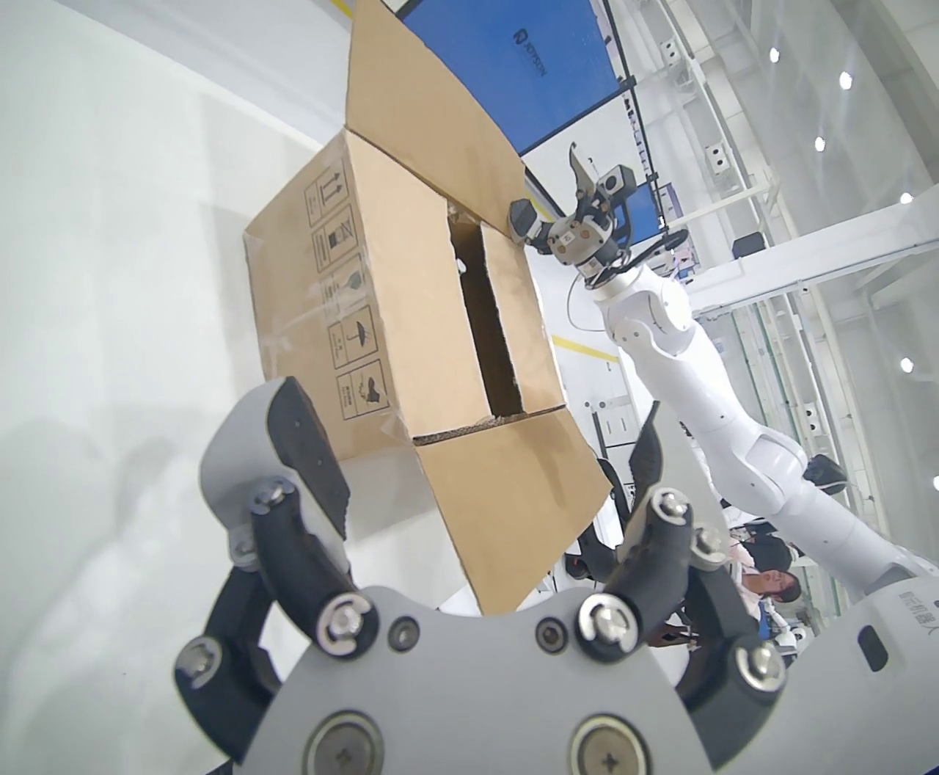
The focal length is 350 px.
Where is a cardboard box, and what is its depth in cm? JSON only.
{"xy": [406, 351], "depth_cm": 24.1}
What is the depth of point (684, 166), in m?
5.089
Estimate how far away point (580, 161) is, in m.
0.373
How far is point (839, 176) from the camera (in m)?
4.153
